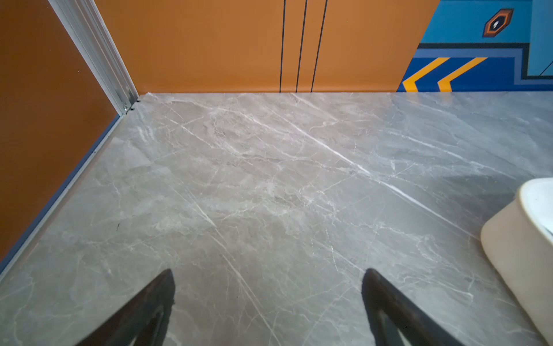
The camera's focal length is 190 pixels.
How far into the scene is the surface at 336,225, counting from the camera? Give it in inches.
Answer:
8.8 inches
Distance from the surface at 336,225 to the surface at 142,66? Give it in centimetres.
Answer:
46.9 centimetres
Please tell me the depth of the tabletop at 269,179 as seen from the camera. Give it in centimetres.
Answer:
26.5 centimetres
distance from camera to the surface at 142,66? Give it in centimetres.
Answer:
40.5 centimetres
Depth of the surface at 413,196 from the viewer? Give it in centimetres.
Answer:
25.0 centimetres
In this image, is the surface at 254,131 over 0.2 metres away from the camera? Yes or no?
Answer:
yes
